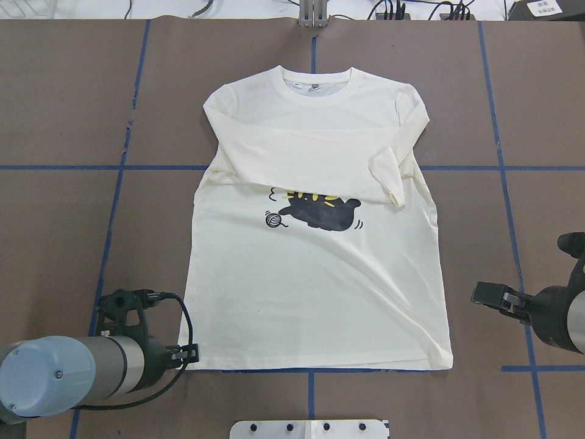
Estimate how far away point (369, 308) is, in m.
0.793
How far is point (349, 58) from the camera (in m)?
1.000
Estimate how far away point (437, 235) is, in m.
0.846
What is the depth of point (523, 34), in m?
1.030
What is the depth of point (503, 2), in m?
1.195
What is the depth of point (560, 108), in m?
0.956
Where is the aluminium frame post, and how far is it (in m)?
(312, 13), 0.991 m
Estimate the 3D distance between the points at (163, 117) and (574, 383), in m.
0.966
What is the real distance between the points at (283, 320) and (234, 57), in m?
0.618
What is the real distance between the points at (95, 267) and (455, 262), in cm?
69.4
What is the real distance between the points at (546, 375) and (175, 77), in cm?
97.6
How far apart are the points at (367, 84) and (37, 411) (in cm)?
83.5
